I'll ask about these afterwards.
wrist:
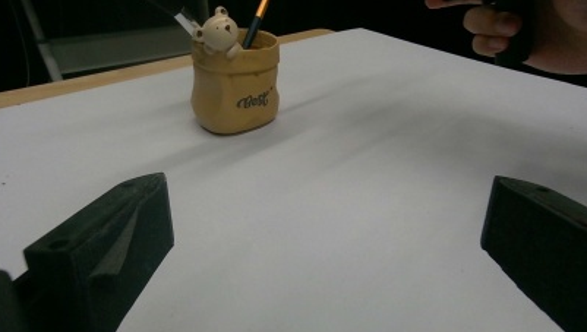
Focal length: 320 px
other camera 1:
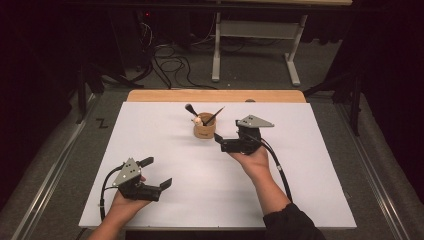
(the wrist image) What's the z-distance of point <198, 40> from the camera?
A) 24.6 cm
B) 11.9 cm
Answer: A
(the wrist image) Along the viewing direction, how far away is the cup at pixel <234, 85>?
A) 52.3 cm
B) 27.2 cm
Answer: B
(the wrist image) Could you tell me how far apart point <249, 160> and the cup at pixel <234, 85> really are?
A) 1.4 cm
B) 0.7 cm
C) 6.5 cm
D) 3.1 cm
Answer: C
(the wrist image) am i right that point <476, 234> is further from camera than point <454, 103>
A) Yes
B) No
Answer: B
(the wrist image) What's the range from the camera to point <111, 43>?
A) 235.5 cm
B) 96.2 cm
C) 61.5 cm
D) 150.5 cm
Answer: D
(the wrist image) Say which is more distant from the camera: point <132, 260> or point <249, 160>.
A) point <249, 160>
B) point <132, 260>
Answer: A
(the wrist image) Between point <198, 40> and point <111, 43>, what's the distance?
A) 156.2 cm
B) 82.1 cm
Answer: A
